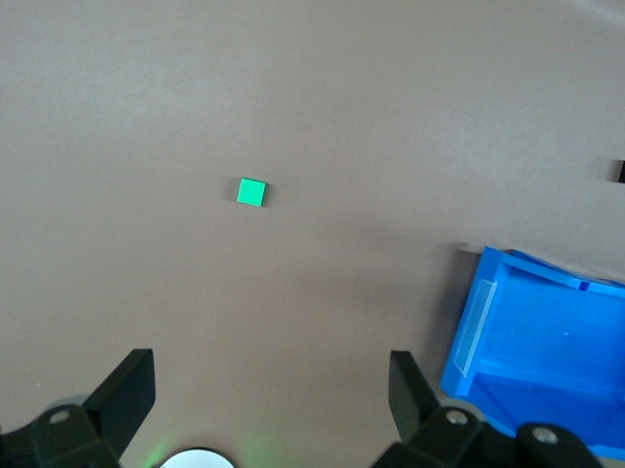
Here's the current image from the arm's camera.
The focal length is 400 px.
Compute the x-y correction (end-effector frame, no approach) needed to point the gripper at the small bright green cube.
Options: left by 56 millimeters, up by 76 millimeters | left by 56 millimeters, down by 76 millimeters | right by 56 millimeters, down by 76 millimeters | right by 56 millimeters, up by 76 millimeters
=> left by 56 millimeters, up by 76 millimeters
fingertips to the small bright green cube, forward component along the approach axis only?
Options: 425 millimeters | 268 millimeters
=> 425 millimeters
